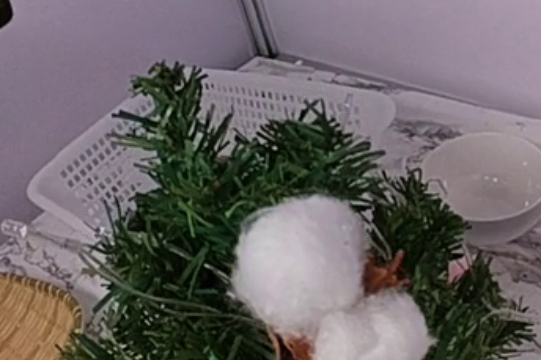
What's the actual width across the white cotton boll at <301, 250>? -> ~2.4 centimetres
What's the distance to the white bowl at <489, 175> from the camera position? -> ~49.9 centimetres
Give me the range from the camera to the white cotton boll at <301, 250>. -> ~9.6 centimetres
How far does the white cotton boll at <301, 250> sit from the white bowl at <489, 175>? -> ~43.0 centimetres
